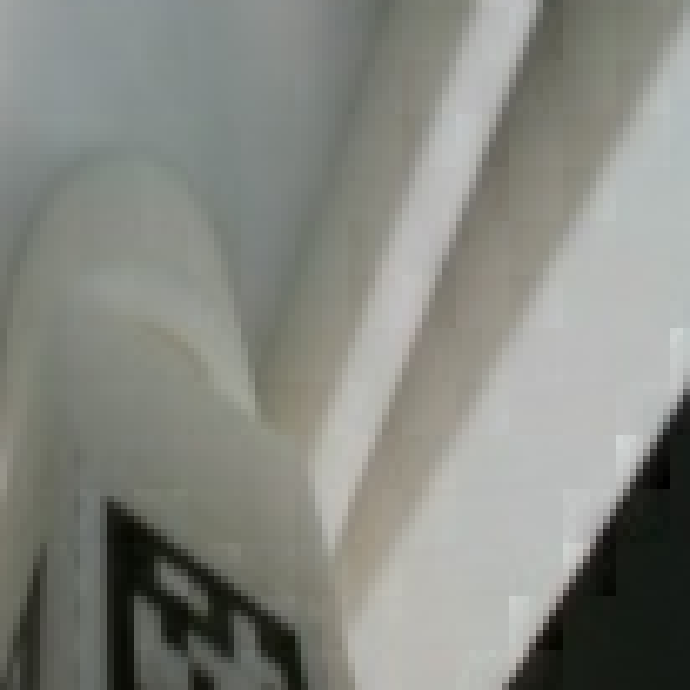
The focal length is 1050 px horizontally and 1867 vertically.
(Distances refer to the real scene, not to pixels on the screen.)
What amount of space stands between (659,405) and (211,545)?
0.065m

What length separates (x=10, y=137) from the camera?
0.465 ft

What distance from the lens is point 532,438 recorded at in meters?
0.137

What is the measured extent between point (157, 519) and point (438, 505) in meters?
0.049

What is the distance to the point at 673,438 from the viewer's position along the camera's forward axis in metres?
0.176

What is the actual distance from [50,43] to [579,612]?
100 mm

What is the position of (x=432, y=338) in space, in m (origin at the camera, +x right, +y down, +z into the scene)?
(0.011, 0.000, 0.138)

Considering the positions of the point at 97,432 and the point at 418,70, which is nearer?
the point at 97,432

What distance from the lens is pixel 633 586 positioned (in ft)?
0.595

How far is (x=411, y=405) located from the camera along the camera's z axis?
0.137m

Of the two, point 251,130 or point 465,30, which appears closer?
point 465,30

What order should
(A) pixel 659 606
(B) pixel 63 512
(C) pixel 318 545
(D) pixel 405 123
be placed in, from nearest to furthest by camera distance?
(B) pixel 63 512 → (C) pixel 318 545 → (D) pixel 405 123 → (A) pixel 659 606

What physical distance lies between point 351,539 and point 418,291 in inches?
0.83

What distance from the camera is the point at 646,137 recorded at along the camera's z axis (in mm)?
132

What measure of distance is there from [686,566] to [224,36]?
92mm

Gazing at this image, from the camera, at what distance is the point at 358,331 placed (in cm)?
13.5

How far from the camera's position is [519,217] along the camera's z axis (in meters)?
0.135

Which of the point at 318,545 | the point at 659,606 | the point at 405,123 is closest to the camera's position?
the point at 318,545

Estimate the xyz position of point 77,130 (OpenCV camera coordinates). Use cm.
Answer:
(-3.7, -1.7, 14.4)

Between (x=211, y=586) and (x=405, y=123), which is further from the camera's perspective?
(x=405, y=123)

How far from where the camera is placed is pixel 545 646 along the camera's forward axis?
0.595ft

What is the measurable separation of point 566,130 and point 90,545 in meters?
0.071

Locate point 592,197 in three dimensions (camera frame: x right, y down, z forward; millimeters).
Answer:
(29, -10, 132)
